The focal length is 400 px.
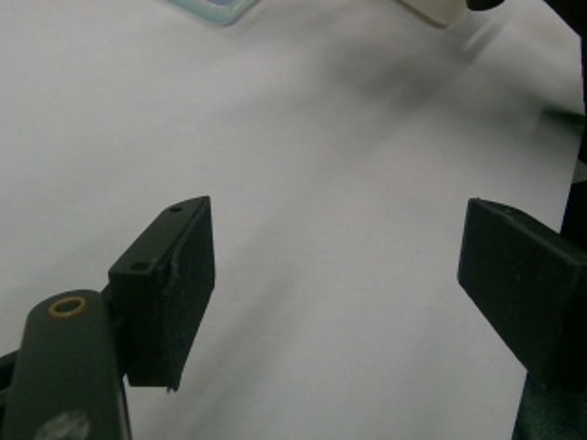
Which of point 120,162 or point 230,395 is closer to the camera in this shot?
point 230,395

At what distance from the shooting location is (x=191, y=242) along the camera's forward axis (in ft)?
0.286

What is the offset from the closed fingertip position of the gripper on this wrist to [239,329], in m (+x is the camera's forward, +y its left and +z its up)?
(0.043, 0.032, -0.040)

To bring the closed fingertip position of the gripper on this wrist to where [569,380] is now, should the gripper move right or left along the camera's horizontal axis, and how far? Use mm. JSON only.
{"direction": "right", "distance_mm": 40}

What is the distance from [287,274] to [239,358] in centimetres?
4.2

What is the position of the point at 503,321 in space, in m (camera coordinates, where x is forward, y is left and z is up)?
(0.087, -0.046, -0.022)

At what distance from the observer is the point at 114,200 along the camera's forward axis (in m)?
0.168

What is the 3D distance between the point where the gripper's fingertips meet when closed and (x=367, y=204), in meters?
0.104

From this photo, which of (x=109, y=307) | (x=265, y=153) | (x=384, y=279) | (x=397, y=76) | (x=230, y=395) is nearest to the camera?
(x=109, y=307)

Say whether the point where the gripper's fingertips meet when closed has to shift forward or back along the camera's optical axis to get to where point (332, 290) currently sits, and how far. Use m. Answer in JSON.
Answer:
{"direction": "forward", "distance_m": 0.064}

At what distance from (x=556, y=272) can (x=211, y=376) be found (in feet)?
0.374

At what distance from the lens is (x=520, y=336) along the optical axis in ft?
0.266

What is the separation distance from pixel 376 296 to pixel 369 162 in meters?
0.084

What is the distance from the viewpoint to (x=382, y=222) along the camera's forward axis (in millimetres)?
206

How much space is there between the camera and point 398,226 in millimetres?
208

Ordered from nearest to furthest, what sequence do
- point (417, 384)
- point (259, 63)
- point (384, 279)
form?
point (417, 384), point (384, 279), point (259, 63)

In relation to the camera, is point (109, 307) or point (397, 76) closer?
point (109, 307)

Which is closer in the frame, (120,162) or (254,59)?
(120,162)

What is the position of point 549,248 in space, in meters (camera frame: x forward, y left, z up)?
(0.074, -0.048, -0.005)

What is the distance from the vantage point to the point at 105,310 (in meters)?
0.068

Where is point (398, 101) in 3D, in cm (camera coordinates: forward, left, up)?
(27.1, -7.2, 8.1)

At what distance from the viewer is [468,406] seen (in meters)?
0.163

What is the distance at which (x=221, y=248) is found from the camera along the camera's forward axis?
0.171 metres

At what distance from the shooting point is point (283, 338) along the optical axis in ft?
0.515

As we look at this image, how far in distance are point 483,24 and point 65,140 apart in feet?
1.264

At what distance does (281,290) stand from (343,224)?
0.050 metres

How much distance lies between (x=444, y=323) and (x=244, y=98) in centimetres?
15.9
